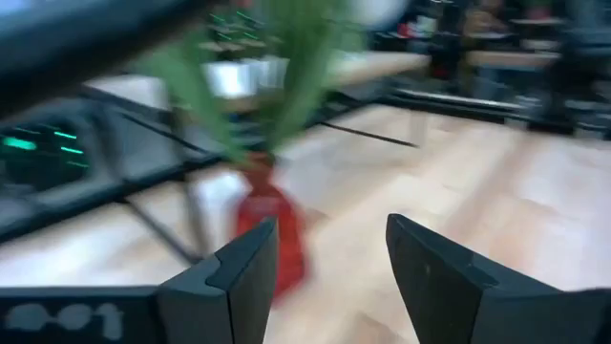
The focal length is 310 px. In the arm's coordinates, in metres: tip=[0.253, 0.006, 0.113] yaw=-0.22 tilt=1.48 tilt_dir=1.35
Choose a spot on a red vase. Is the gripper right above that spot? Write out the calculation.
Red vase: at (265, 202)
Where the gripper would land: below the image
Error right in the image ≈ -0.039 m
Error up in the image ≈ 0.102 m
Image right, in the arm's axes = (cos(yaw), sin(yaw)) = (cos(-0.22), sin(-0.22)) = (0.976, -0.218)
Image up, in the arm's axes = (-sin(yaw), cos(yaw)) = (0.218, 0.976)
Move = error right × image right + error up × image up = -0.039 × (0.976, -0.218) + 0.102 × (0.218, 0.976) = (-0.016, 0.108) m
Goal = tip + move = (0.253, 0.006) + (-0.016, 0.108) = (0.237, 0.114) m
Distance to move = √((-0.016)² + 0.108²) = 0.109 m
Lined up (within 0.02 m)? 0.109 ≥ 0.02, so no
